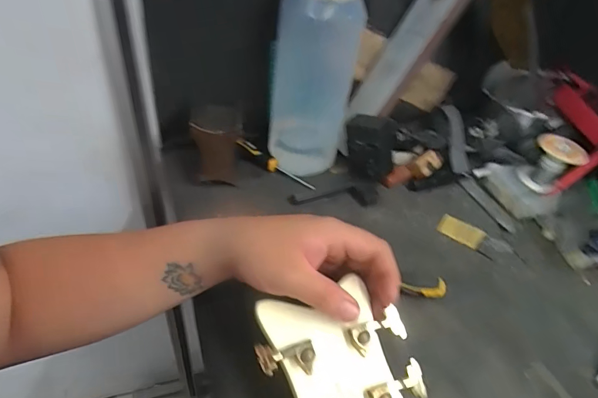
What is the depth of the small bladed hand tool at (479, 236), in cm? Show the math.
Opposite edges: (441, 217), (512, 253)
Actual span across the view ≈ 9.8 cm
Apparent span = √((512 − 441)² + (253 − 217)²) = 80 px
Focal length ≈ 390 px
Distance = focal length × actual span / apparent span = 390 × 9.8 / 80 = 47.8 cm
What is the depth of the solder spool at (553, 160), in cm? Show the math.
Opposite edges: (524, 184), (574, 141)
Actual span across the view ≈ 8.5 cm
Apparent span = √((574 − 524)² + (184 − 141)²) = 66 px
Distance = focal length × actual span / apparent span = 390 × 8.5 / 66 = 50.2 cm
